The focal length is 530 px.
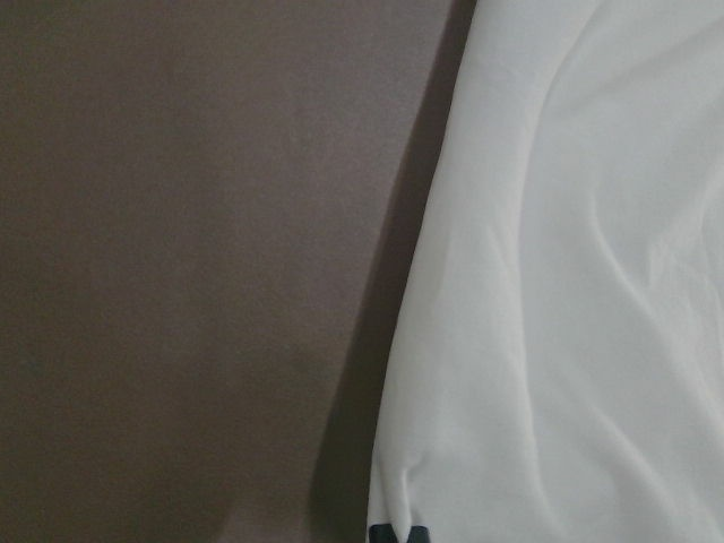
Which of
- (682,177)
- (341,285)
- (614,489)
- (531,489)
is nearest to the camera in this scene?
(341,285)

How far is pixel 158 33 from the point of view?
0.471 feet

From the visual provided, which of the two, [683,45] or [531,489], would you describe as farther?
[683,45]

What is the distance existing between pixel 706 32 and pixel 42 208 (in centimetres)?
31.3

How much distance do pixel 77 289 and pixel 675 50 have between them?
0.28m

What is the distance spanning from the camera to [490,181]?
19.1 centimetres

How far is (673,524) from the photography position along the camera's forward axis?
0.742ft

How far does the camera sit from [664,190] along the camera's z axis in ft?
0.80

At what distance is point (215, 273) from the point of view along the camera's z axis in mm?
146

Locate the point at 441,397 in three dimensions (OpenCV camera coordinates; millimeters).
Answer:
(26, 40, 170)

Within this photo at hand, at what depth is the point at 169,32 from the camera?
145mm

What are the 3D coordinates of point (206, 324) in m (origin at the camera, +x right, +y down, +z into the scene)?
(-0.042, 0.013, 0.143)

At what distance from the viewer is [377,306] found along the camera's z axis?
0.17 meters

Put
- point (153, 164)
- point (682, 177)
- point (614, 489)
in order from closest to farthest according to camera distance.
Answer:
point (153, 164) < point (614, 489) < point (682, 177)

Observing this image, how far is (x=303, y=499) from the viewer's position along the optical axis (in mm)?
152

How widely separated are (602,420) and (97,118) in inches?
8.14

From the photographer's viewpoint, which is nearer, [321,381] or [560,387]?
[321,381]

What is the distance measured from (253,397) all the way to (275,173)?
6.5 cm

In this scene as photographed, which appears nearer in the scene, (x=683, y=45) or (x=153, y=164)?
(x=153, y=164)

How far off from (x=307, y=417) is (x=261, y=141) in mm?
82

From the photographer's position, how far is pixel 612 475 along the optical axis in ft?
0.69

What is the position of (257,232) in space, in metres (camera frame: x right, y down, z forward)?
(-0.030, -0.012, 0.152)

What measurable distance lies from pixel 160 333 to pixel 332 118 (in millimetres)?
84
